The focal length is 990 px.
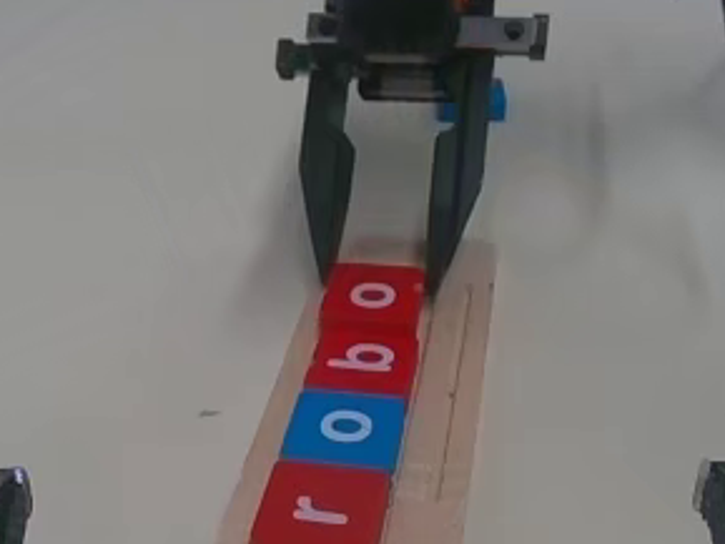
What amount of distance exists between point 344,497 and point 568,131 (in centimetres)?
27.0

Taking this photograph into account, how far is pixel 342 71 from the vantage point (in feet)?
1.19

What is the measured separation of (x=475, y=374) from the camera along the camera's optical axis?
1.047 feet

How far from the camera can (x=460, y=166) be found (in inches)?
13.96

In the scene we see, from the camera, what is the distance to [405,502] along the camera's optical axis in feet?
0.87

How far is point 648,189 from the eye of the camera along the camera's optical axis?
0.43 meters

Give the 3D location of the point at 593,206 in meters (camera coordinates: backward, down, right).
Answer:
(-0.415, -0.026, 0.094)

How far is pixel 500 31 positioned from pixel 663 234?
110 mm

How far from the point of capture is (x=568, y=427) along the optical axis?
0.979 ft

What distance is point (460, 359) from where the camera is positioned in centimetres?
32.4

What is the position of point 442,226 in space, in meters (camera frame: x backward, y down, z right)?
(-0.354, -0.015, 0.028)

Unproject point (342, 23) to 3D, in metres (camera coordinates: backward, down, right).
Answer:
(-0.345, -0.083, -0.007)

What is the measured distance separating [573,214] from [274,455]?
0.18 metres

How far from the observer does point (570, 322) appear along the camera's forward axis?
0.35 metres

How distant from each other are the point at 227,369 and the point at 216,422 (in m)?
0.03

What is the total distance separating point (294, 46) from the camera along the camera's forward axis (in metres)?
0.36
